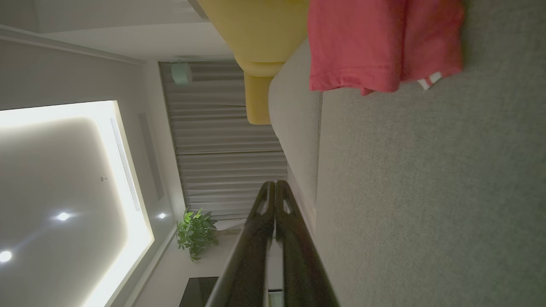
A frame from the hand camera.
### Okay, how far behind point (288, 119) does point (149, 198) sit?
251 cm behind.

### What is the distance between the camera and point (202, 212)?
Point (202, 212) sits about 399 cm away.

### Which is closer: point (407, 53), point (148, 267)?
The nearer one is point (407, 53).

